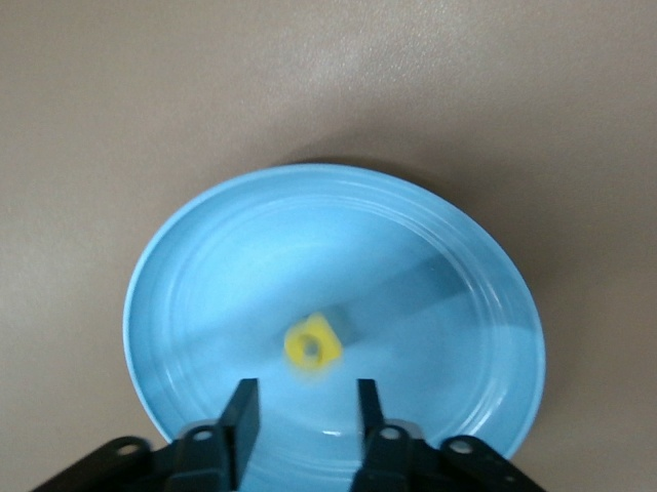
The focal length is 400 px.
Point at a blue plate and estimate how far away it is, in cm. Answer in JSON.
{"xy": [204, 256], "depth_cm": 18.9}
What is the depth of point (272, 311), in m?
0.197
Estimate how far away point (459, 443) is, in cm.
10.8
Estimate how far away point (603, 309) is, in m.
0.185
